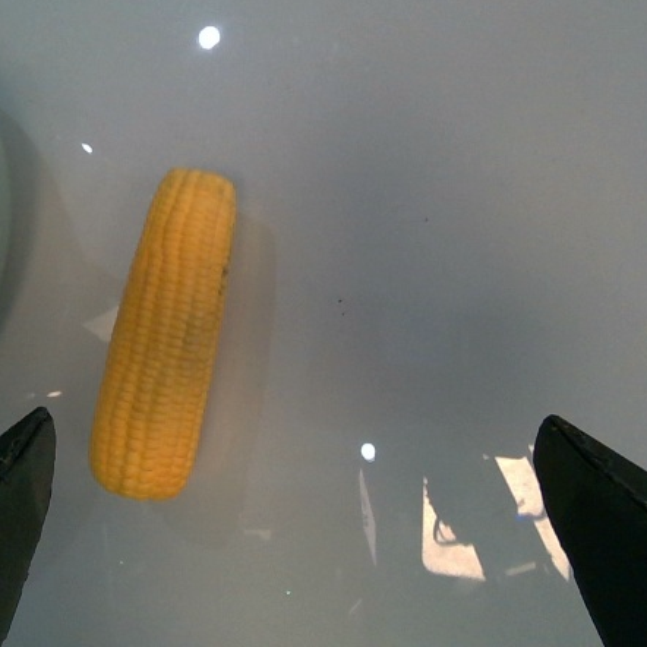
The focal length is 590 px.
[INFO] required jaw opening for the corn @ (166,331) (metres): 0.048
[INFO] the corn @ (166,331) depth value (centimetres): 25.4
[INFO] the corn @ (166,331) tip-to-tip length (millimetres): 149
